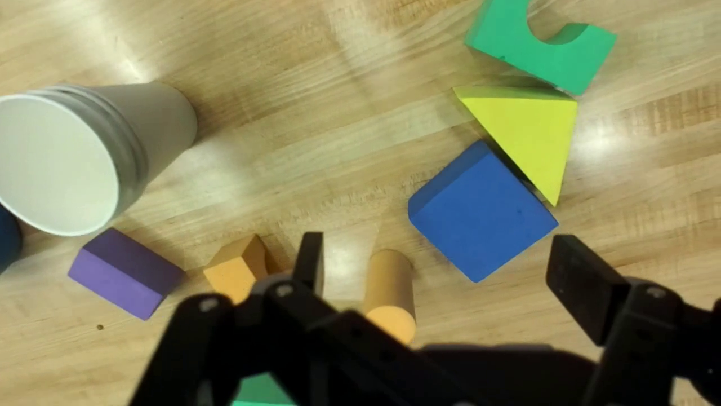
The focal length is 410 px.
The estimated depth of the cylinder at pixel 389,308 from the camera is 28 centimeters.
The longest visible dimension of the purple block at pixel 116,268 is 7 centimeters.
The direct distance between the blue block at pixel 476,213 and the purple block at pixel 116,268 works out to 29 centimeters.
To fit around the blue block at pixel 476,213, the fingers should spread 7 centimeters.
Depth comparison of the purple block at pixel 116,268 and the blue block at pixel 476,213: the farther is the purple block.
